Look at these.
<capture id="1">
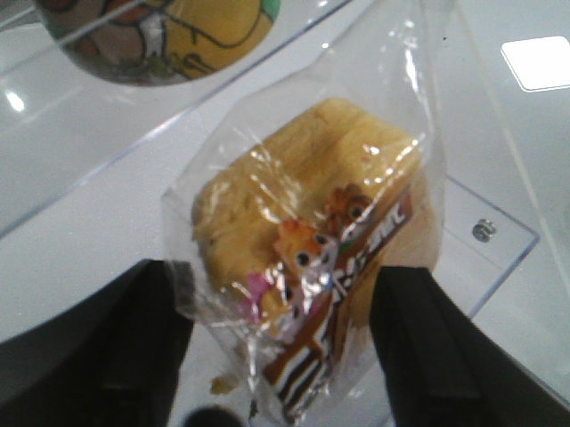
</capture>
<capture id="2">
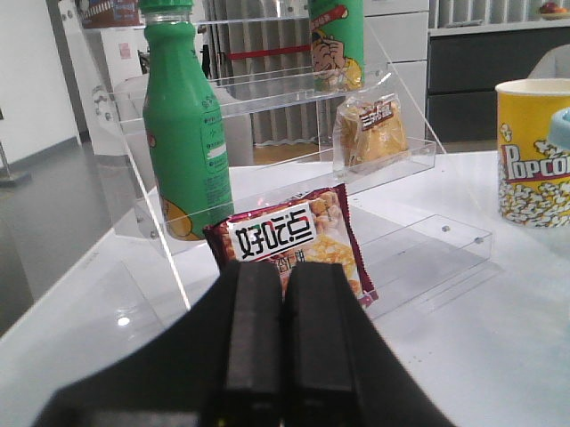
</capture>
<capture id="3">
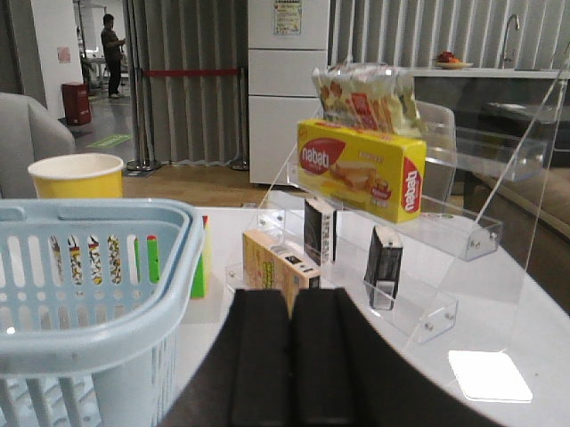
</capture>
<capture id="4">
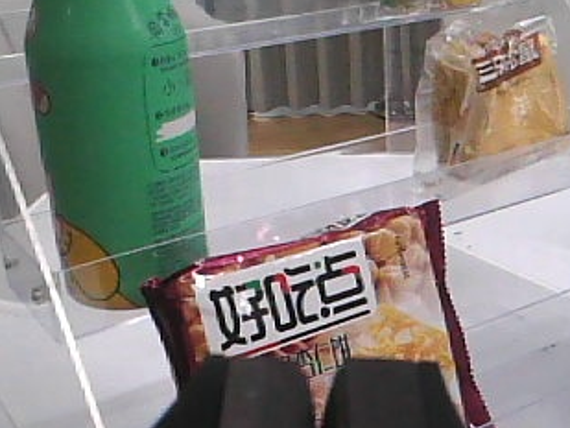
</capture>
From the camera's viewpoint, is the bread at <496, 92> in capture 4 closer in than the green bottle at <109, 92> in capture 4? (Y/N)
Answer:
N.
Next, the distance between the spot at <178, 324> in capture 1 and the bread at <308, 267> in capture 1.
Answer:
They're about 3.2 cm apart.
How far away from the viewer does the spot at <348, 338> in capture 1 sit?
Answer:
About 11.4 cm from the camera.
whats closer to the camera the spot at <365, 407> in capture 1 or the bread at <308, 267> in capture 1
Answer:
It's the bread at <308, 267> in capture 1.
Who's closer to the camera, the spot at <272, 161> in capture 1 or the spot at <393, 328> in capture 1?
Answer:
the spot at <393, 328> in capture 1
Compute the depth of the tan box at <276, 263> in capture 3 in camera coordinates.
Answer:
I'd estimate 55.6 cm.
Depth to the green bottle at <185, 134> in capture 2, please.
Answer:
It's about 35.7 cm away.
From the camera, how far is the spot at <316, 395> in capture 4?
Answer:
37.5 cm or so.
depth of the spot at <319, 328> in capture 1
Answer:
Roughly 10.0 cm from the viewpoint.
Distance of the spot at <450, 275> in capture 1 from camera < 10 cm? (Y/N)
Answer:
N.
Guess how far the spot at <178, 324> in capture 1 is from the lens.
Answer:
9.9 cm, roughly.
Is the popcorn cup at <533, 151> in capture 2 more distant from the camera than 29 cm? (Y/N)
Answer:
Y.
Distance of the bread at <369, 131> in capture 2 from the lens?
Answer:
Close to 48.1 cm.
